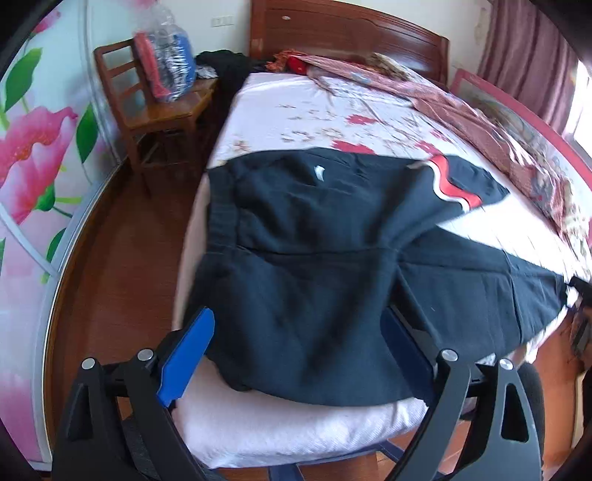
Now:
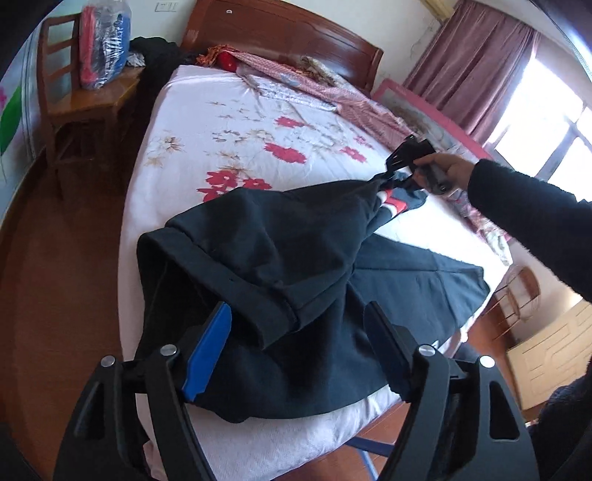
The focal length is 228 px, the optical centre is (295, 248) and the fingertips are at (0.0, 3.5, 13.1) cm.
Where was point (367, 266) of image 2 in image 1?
[425, 262]
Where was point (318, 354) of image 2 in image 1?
[341, 344]
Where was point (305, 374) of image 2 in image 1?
[322, 363]
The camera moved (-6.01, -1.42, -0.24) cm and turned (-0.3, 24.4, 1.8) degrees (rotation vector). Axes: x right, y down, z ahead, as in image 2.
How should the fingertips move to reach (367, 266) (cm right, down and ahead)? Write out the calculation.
Match in image 1: (425, 262)
Lens distortion: too large to triangulate
Depth ≈ 34.1 cm
Right of the camera ≈ 11.2 cm
Down from the camera ≈ 2.8 cm
Offset = (right, down, depth) - fingertips = (11.2, 2.8, 34.1) - (0.0, 3.5, 13.1) = (11.2, -0.7, 21.0) cm
Between the fingers? no
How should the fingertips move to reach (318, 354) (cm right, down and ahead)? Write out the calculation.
Match in image 1: (341, 344)
Lens distortion: small
Corrected for the turn = (341, 344) rotated by (0.3, -24.4, -1.8) degrees = (245, 343)
Disparity in x = 245 - 318 = -73 px
Pixels from centre = 245 - 295 = -50 px
Depth = (focal length * move right - pixels from centre * move ahead) / disparity = (228 * (-6.01) - (-50) * (-0.24)) / (-73) = (-1370.28 - 12) / (-73) = -1382.28 / (-73) = 18.9 cm
Right of the camera ≈ 2.0 cm
Down from the camera ≈ 9.5 cm
Offset = (right, down, depth) - fingertips = (2.0, 9.5, 18.9) - (0.0, 3.5, 13.1) = (2.0, 6.0, 5.8) cm
Between the fingers? no
